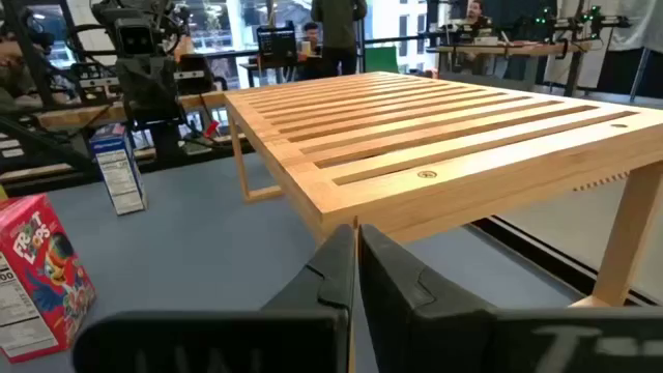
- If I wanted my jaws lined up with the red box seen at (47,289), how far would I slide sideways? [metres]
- 0.251 metres left
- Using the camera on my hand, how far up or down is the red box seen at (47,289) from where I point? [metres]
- 0.128 metres down
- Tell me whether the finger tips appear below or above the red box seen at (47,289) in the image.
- above
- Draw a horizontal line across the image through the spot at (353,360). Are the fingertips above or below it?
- above
